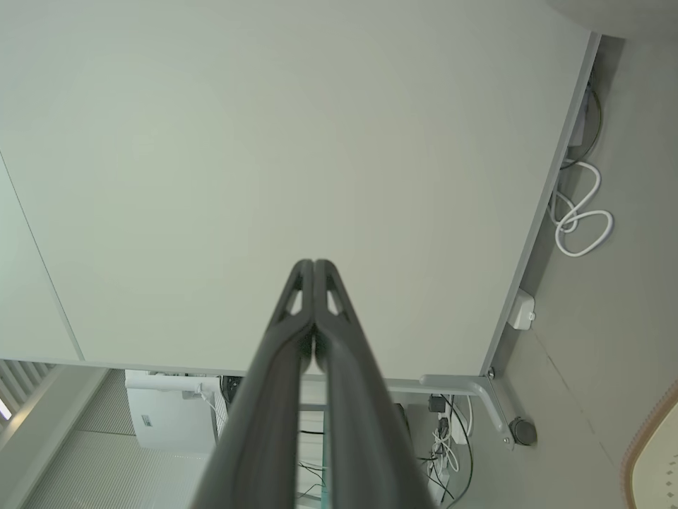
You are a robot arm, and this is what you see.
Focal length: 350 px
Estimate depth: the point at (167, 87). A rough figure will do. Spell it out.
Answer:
Sixty-two centimetres.
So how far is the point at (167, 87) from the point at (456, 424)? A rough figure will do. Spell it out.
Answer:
One hundred forty-three centimetres.
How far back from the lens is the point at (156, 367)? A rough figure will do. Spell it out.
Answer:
Ninety-nine centimetres.
